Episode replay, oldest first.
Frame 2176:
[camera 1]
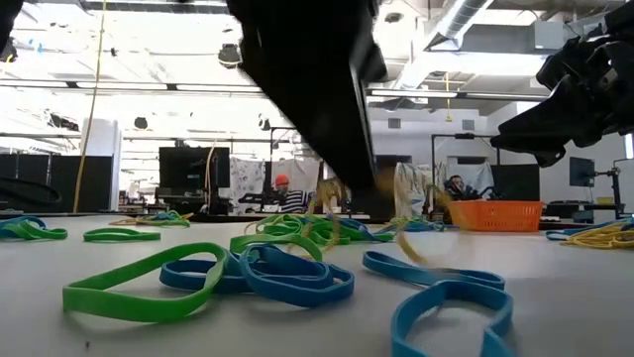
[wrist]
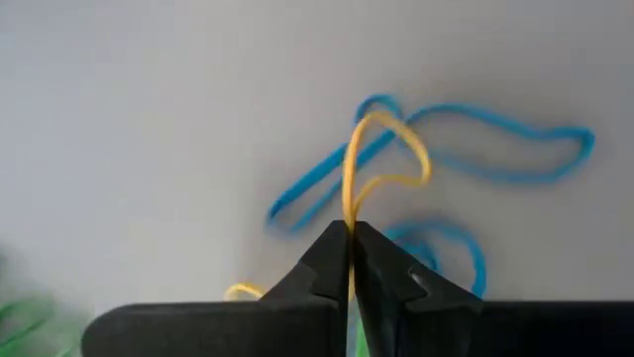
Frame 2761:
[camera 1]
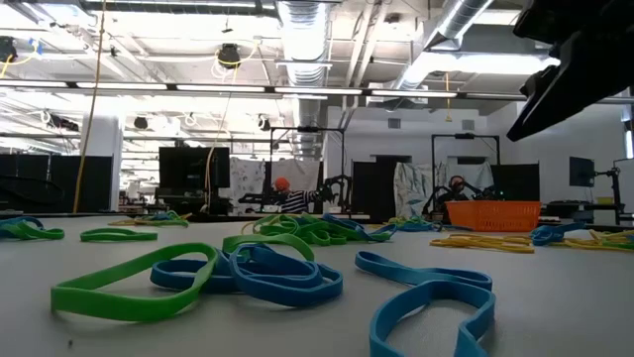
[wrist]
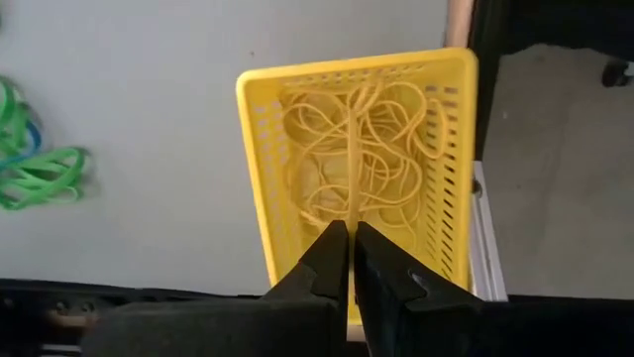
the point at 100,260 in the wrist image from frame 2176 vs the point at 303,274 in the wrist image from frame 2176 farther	point at 100,260 in the wrist image from frame 2176
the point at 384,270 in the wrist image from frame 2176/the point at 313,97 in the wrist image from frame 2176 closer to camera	point at 384,270 in the wrist image from frame 2176
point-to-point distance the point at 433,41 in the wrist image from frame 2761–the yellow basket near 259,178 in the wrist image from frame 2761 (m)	0.13
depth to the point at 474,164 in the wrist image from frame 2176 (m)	0.14
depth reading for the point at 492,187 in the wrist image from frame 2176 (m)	0.14
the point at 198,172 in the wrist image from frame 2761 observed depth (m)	0.23
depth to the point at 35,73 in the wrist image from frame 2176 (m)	0.16
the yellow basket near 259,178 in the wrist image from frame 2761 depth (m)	0.17
